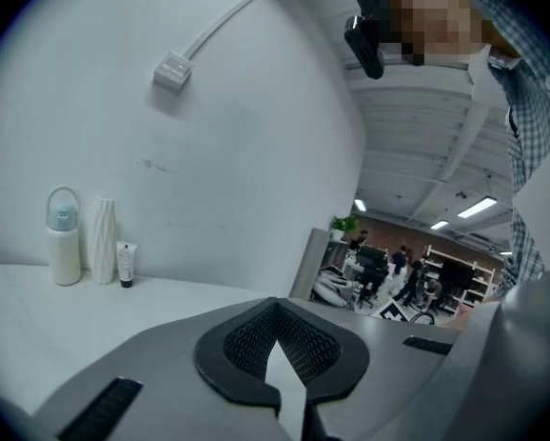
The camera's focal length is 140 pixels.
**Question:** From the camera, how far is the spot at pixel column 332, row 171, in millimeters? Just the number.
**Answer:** 1079

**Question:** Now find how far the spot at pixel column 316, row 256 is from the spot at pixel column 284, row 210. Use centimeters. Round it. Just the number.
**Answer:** 46

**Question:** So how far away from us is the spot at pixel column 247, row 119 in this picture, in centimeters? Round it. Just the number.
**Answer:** 47

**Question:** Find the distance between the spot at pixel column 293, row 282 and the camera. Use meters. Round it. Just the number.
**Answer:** 1.05

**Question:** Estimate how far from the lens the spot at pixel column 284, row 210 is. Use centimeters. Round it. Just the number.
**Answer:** 75

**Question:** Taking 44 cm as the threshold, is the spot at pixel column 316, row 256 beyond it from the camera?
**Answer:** yep

